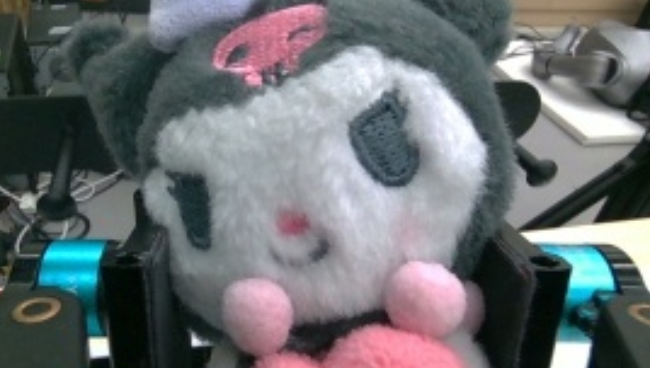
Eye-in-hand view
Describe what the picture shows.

A plush character with a dark hood and a white face sits between two black gripper jaws, with cables and equipment on a table behind it.

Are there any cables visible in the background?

Yes, on the left.

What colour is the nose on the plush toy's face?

Pink

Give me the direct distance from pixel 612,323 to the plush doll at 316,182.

4.0 cm or so.

